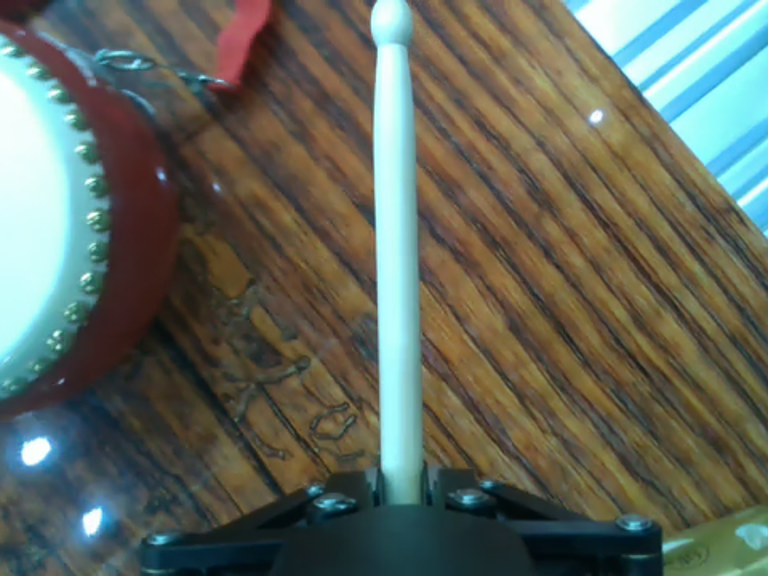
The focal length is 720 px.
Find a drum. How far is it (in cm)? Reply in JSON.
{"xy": [37, 208], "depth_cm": 27.8}
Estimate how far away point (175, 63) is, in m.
0.390
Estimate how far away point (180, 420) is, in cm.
39.9
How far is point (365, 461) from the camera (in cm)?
40.3
